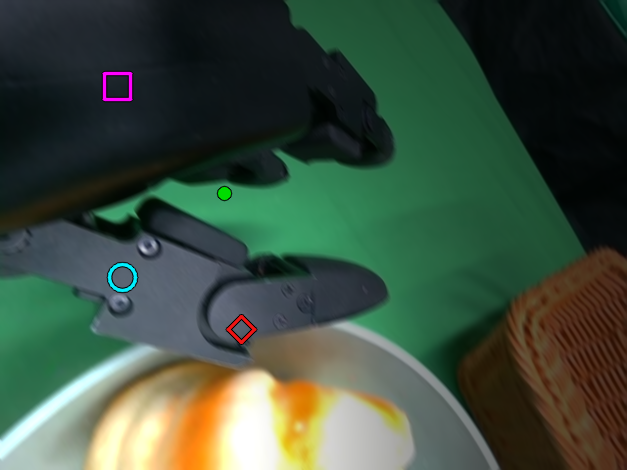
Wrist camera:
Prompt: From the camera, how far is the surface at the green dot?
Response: 25.3 cm.

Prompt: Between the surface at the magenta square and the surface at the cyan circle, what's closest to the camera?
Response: The surface at the magenta square.

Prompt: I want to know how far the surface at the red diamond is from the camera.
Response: 9.9 cm.

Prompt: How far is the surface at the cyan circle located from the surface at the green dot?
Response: 17.4 cm.

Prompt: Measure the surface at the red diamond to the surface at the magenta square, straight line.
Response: 6.2 cm.

